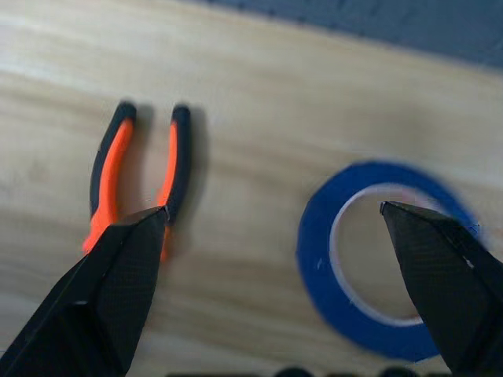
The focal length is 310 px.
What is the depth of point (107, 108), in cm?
20.2
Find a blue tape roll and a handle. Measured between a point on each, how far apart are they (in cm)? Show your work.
Blue tape roll: at (317, 232), depth ≈ 17.6 cm
Handle: at (115, 140), depth ≈ 18.0 cm
Offset in the image plane ≈ 12.8 cm
Depth offset = 18.0 − 17.6 = 0.4 cm
Straight-line distance = √(offset in the image plane² + depth offset²) = √(12.8² + 0.4²) = 12.8 cm
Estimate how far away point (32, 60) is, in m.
0.211
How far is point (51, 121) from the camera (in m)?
0.196
